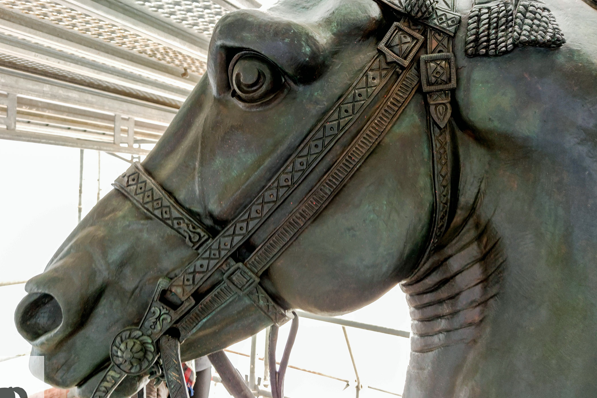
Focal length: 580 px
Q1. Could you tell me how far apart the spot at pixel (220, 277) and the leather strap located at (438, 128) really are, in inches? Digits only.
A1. 19.6

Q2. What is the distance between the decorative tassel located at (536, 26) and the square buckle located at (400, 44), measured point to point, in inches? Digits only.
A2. 9.1

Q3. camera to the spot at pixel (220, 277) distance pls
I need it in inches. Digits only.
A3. 44.3

